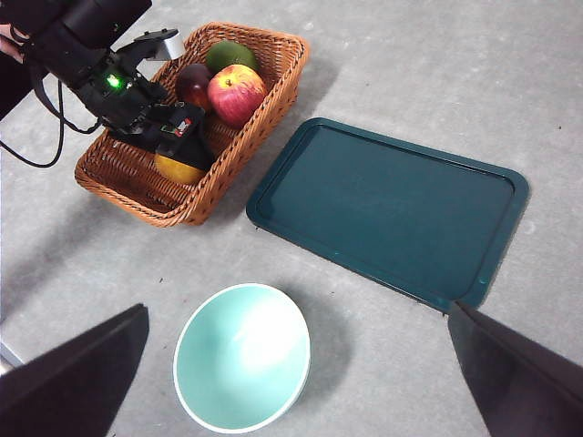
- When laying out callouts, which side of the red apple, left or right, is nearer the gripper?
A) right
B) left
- A)
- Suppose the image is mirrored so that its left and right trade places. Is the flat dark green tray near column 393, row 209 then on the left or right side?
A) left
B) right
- A)
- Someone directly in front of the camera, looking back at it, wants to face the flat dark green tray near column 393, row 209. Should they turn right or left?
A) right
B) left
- B)
